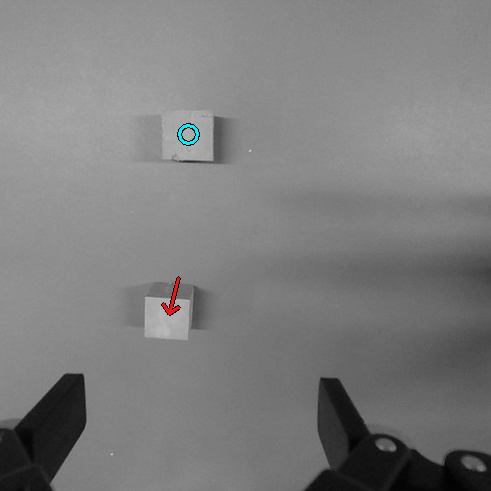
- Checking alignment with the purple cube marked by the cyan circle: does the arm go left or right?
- Left.
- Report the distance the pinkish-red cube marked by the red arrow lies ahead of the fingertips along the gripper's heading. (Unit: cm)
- 36.2 centimetres.
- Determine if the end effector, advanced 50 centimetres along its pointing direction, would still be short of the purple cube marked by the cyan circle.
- Nope.
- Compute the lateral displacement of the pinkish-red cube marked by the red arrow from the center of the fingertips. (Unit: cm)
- Left 6.8 centimetres.
